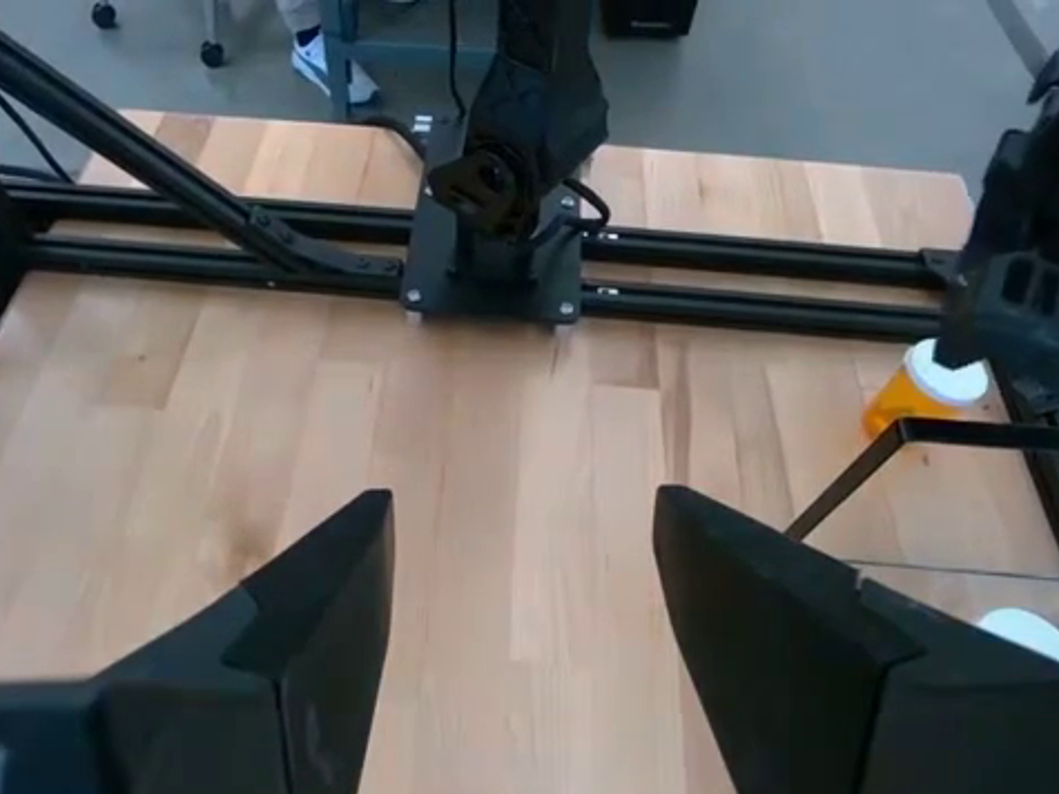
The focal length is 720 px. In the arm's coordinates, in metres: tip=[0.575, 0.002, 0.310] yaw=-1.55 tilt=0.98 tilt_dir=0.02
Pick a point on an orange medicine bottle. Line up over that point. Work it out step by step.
Orange medicine bottle: pixel (930, 391)
Where the gripper would land: (475, 789)
Offset right in the image ~ 0.268 m
Offset up in the image ~ 0.199 m
Image right, in the arm's axes = (cos(yaw), sin(yaw)) = (cos(-1.55), sin(-1.55)) = (0.021, -1.000)
Image up, in the arm's axes = (-sin(yaw), cos(yaw)) = (1.000, 0.021)
Move = offset right * image right + offset up * image up = 0.268 * (0.021, -1.000) + 0.199 * (1.000, 0.021) = (0.205, -0.264) m
Target = tip + move = (0.575, 0.002) + (0.205, -0.264) = (0.780, -0.262) m
Length of the move = sqrt(0.205**2 + (-0.264)**2) = 0.334 m
Lined up to begin with (within 0.02 m)? 0.334 >= 0.02, so no
